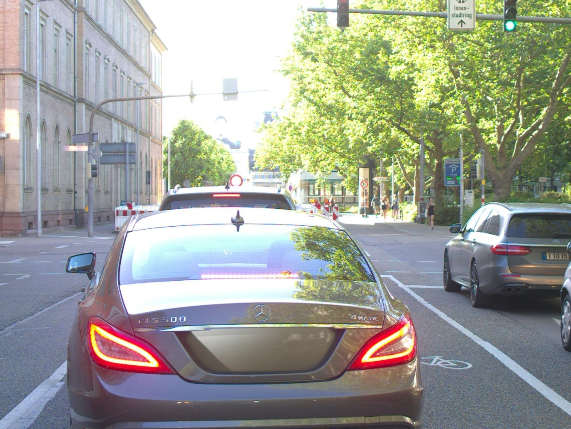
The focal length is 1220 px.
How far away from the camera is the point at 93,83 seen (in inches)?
2231

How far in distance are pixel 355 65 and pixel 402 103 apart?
658cm

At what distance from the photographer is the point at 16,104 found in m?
44.2

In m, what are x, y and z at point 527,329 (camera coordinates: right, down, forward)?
(2.85, 1.34, 14.40)

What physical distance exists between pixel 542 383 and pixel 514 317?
19.2ft

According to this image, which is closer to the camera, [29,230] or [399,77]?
[29,230]

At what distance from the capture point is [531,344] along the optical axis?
12903 mm

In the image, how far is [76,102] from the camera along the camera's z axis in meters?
53.8

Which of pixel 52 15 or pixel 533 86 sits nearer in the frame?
pixel 52 15

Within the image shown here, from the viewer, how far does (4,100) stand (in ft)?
145

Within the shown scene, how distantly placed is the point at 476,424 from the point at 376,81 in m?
59.2

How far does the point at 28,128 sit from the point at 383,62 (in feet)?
87.3

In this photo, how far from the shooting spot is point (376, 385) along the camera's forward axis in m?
5.72

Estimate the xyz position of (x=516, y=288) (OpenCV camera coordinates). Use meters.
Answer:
(3.03, 0.96, 16.02)

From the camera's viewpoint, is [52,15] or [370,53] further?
[370,53]

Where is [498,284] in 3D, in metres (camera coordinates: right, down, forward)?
(2.83, 0.92, 16.28)

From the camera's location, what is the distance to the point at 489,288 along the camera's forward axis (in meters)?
16.8

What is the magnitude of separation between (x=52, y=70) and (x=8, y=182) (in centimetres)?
706

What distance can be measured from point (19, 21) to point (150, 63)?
35.7 m

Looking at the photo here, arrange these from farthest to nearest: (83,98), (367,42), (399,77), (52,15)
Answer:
(367,42) > (399,77) > (83,98) > (52,15)

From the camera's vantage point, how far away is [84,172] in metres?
56.2

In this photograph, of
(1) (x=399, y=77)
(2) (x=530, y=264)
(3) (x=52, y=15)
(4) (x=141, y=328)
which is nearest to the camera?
(4) (x=141, y=328)

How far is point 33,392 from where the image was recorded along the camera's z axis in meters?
9.58
